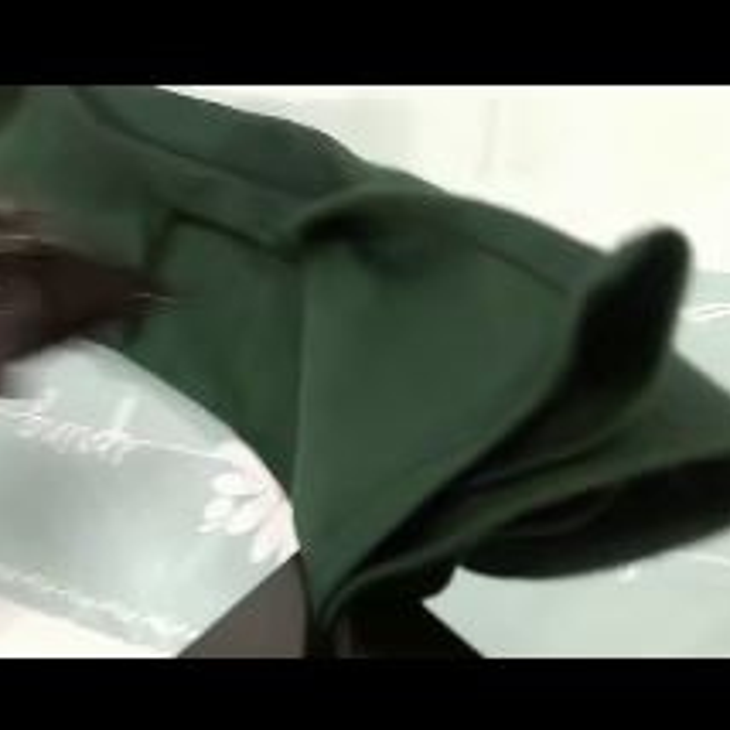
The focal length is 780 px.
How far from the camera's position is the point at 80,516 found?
518 mm

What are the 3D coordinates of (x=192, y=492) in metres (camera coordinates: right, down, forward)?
(-0.109, 0.081, 0.485)

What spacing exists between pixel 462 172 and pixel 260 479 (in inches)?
8.26

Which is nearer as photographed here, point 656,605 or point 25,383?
point 656,605

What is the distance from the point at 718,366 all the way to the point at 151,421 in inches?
12.76

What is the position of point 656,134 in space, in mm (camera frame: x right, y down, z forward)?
(137, -108, 387)

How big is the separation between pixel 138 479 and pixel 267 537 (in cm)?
10.1

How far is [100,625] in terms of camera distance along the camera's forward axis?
51.3 centimetres

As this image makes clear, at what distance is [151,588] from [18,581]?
117 mm

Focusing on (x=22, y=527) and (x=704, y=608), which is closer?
(x=704, y=608)

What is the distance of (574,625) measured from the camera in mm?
398

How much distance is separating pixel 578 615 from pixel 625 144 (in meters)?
0.233

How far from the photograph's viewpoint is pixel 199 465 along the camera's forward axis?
0.484m

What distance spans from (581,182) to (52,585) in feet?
1.397

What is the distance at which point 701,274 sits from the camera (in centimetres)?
37.9

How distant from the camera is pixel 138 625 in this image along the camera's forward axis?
50.1cm

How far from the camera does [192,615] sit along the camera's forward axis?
48.4cm

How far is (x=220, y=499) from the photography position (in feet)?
1.569

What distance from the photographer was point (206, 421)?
480mm

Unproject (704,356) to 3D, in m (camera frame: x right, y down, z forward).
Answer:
(0.158, -0.004, 0.378)

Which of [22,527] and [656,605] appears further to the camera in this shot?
[22,527]
